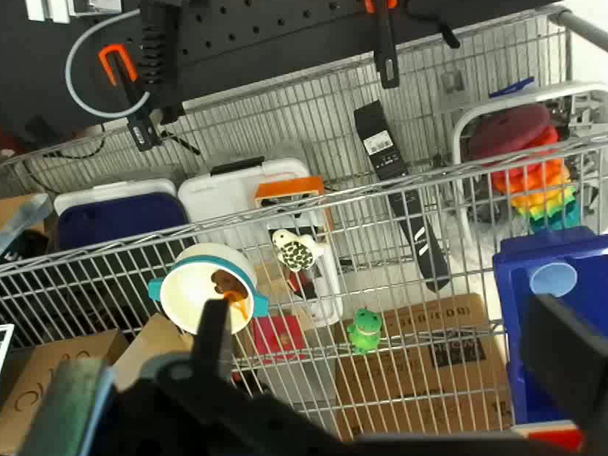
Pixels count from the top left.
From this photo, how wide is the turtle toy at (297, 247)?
around 65 millimetres
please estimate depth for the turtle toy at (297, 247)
around 682 millimetres
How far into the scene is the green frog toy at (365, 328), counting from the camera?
around 735 millimetres
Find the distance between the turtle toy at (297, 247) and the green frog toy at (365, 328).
around 154 millimetres
